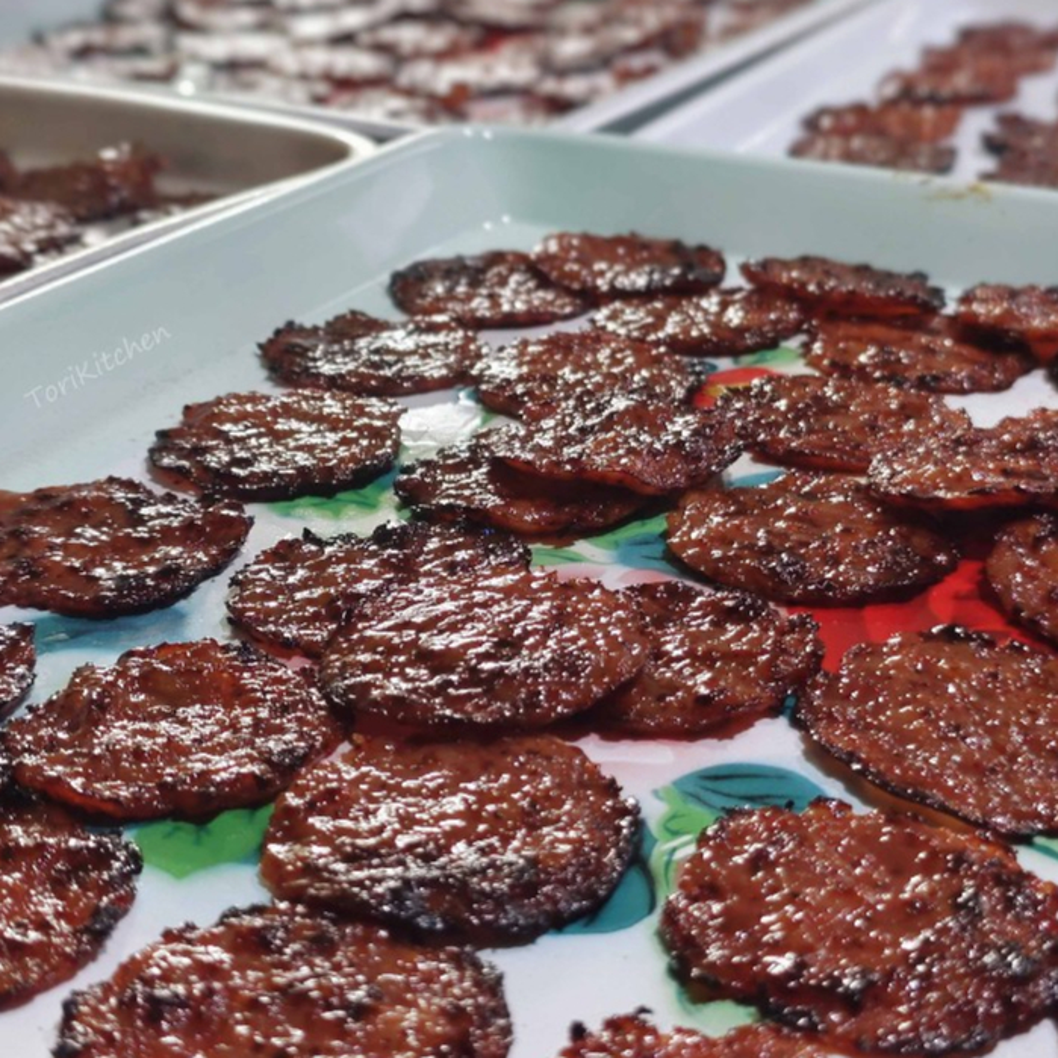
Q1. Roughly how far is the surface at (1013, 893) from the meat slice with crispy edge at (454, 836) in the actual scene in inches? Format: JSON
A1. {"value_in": 4.2}

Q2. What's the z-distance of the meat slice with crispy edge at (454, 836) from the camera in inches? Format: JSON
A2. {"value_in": 15.1}

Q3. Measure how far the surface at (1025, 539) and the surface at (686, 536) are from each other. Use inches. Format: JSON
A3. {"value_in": 3.2}

